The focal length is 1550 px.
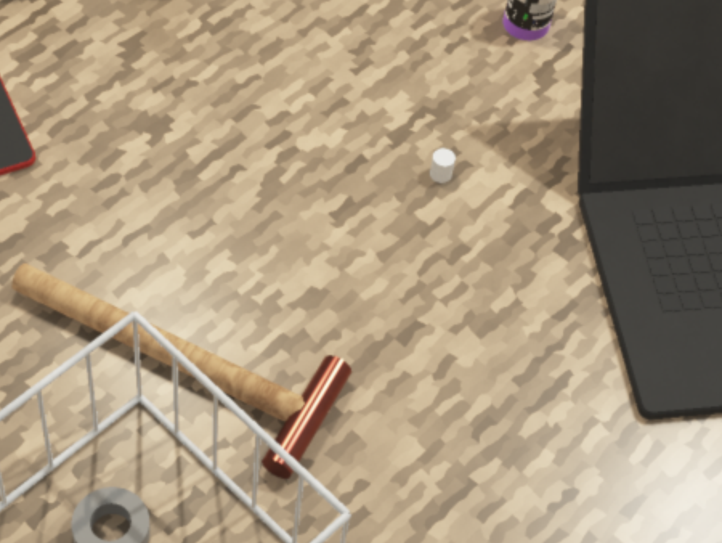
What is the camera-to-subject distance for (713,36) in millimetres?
1398

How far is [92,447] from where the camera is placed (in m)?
1.258

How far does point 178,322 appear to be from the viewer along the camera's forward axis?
1.333m

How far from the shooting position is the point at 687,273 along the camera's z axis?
54.83 inches

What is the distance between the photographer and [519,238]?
4.639 ft

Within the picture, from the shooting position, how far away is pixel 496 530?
1.248m

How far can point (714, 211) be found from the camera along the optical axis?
56.47 inches

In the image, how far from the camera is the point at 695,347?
134.9 cm

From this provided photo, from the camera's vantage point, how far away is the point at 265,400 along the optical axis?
50.06 inches
